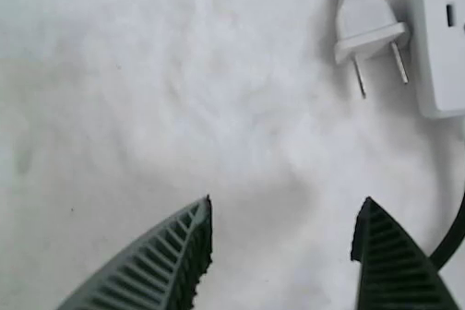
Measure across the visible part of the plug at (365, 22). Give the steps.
Physical span ~ 1.8 cm
Edges: (336, 22), (397, 22)
Span in the image = 397 - 336 = 61 px
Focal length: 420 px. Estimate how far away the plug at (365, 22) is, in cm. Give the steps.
Distance = focal length * physical span / span in the image = 420 * 1.8 / 61 = 12.4 cm
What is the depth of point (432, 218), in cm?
13.0
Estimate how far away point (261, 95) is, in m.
0.14
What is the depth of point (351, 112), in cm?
13.3
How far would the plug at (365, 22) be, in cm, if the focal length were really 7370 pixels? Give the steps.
Distance = focal length * physical span / span in the image = 7370 * 1.8 / 61 = 217.5 cm
